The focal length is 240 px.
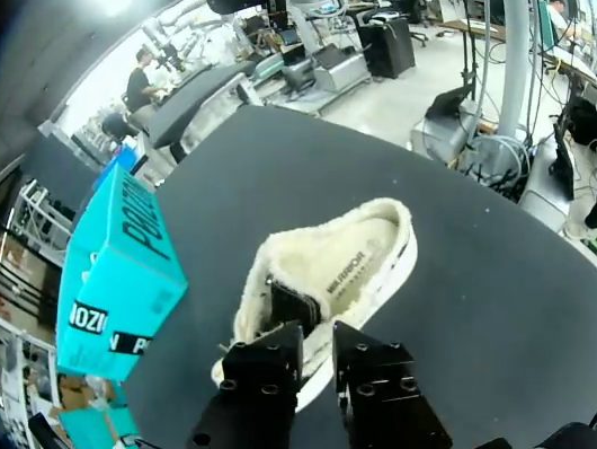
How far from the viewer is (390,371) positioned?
66 mm

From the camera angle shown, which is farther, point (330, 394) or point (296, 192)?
point (296, 192)

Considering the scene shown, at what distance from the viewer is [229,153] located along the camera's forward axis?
505 mm

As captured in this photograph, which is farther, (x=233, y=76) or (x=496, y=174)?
(x=233, y=76)

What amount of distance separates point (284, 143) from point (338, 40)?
2344mm

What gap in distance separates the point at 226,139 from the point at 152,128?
3.783ft

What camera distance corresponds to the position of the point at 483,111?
1.14m

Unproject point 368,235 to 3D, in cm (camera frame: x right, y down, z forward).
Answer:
(7.1, 1.0, 23.2)

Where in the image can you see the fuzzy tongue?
(277, 301)

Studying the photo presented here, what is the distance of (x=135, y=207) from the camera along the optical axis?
388mm

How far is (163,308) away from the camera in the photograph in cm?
31.9

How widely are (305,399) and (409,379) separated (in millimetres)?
164

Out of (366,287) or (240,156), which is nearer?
(366,287)

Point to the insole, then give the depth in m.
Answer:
(355, 260), 0.230 m

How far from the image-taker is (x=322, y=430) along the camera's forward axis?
0.17m

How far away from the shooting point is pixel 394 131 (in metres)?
1.36

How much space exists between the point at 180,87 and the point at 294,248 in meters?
2.58

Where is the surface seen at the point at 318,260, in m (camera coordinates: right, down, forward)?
(0.019, 0.034, 0.228)

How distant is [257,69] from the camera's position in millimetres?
2661

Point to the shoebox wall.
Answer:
(119, 267)
